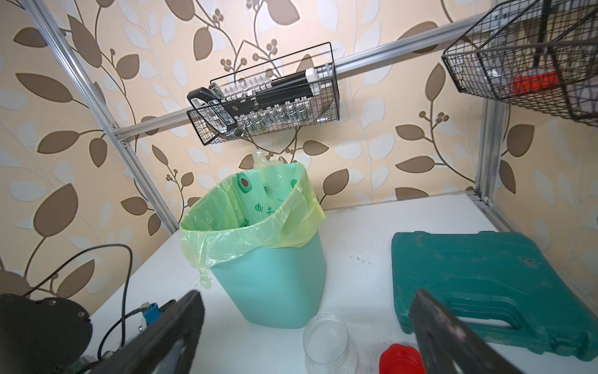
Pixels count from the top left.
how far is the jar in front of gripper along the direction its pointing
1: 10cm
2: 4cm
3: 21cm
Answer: 1
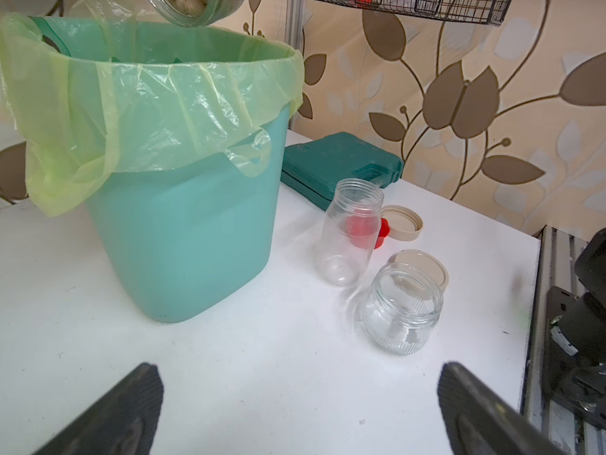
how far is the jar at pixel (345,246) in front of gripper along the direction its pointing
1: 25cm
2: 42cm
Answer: 1
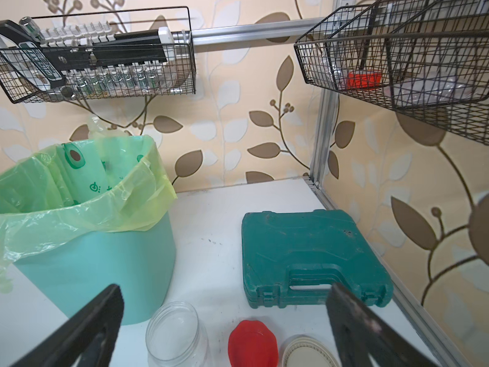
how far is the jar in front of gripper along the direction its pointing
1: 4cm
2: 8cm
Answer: 2
